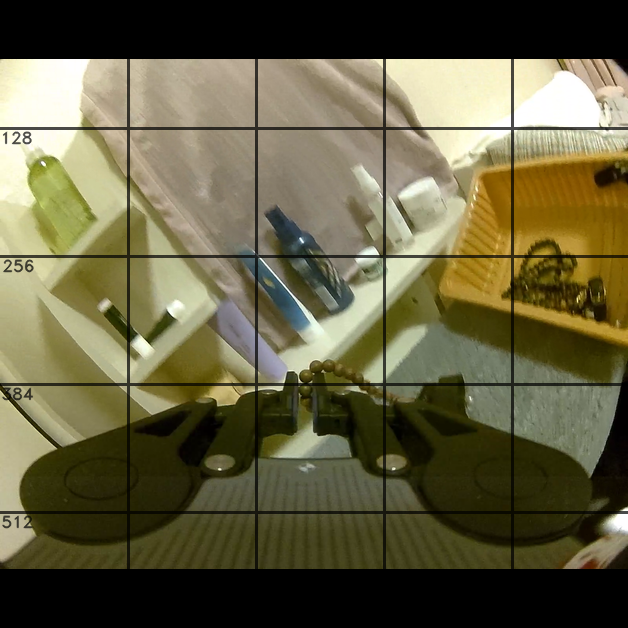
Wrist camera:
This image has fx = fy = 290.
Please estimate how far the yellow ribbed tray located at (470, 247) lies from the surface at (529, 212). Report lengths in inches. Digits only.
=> 5
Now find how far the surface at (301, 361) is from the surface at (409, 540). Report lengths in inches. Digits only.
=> 12
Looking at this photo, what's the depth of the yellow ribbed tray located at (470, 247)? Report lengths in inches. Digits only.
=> 13
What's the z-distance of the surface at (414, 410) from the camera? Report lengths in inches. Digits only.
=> 3
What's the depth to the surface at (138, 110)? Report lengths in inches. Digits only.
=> 10
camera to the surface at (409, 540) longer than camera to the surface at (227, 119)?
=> No
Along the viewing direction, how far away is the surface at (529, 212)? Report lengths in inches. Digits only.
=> 12
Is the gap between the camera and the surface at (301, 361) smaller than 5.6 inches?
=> No
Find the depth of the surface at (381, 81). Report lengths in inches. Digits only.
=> 14
